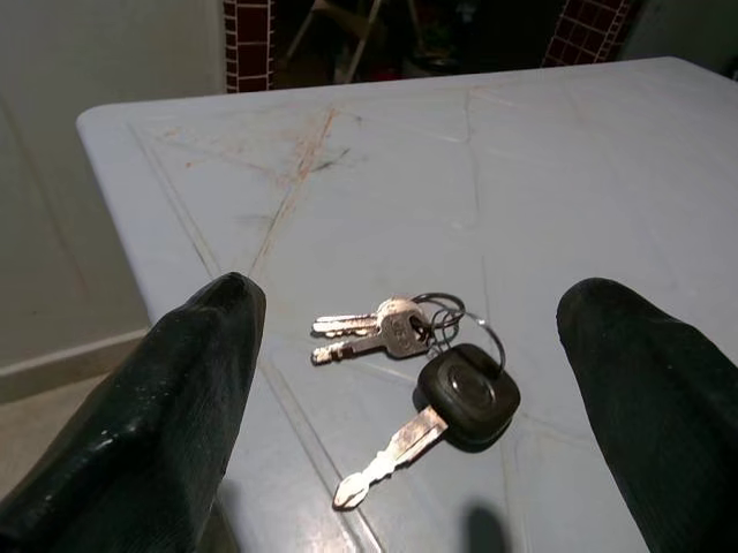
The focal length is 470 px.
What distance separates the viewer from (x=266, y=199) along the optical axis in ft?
0.827

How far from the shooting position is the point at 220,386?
75mm

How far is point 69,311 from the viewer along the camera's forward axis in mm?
837

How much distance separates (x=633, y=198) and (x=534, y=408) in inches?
8.57

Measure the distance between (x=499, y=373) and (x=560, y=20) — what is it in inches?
50.22

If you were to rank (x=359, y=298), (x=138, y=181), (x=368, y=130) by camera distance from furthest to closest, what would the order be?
1. (x=368, y=130)
2. (x=138, y=181)
3. (x=359, y=298)

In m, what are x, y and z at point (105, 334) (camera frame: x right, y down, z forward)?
(-0.501, 0.132, 0.898)

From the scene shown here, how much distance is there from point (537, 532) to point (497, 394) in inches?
1.71

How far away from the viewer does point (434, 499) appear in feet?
0.473

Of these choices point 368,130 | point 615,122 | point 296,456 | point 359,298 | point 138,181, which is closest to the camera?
point 296,456

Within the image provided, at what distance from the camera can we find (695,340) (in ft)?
0.235

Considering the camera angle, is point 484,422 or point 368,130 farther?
point 368,130

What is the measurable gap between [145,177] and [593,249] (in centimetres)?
25.2

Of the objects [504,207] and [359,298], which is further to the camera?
[504,207]

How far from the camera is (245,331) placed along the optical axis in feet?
0.286

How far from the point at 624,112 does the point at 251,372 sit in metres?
0.495

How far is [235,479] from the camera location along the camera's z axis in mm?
140

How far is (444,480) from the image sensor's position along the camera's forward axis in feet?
0.490

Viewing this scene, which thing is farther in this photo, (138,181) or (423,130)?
(423,130)

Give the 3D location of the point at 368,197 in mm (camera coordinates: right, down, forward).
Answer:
(2, -40, 270)

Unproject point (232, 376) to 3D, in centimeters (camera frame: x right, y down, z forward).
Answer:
(-2.3, 1.9, 8.0)

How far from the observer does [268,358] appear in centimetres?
17.5

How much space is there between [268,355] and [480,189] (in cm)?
18.3
